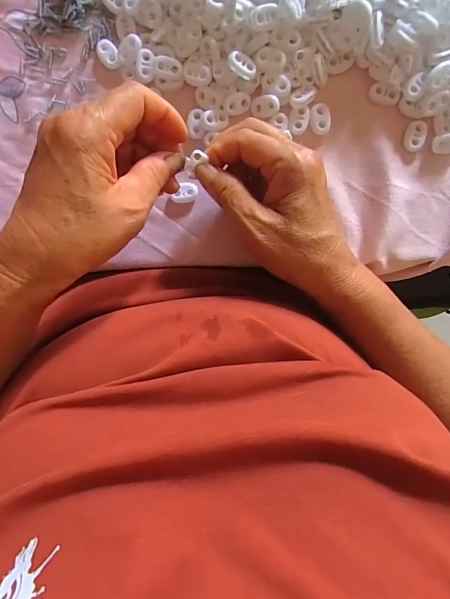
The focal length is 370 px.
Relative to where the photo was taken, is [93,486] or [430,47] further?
[430,47]

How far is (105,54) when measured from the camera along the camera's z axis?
289 mm

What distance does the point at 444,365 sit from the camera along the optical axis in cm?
27.4

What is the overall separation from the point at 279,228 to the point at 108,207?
10.2cm

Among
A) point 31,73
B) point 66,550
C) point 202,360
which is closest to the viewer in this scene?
point 66,550

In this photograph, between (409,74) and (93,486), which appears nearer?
(93,486)

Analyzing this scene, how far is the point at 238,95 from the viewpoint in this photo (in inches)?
11.26

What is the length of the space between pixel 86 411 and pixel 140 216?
0.374ft

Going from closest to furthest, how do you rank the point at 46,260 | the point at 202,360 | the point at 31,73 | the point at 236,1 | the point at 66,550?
the point at 66,550
the point at 46,260
the point at 202,360
the point at 236,1
the point at 31,73

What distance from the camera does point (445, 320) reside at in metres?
0.604

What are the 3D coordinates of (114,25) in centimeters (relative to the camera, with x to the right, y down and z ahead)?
(-8.6, -21.4, 29.2)

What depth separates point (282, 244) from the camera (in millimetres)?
238

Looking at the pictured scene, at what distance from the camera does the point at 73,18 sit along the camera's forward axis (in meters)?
0.291

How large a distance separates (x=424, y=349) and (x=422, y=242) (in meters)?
0.086

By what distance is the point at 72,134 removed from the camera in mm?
189

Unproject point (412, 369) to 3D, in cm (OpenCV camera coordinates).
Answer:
(13.3, 5.0, 26.6)

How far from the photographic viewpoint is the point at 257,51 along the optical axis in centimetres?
27.6

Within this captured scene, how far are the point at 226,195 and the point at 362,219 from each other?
120 mm

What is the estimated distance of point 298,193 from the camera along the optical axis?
0.751 feet

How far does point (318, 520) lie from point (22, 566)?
12.2 centimetres

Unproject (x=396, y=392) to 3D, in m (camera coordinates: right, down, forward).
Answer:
(0.104, 0.057, 0.227)

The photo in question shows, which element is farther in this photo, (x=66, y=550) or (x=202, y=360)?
(x=202, y=360)

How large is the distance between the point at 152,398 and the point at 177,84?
241 mm
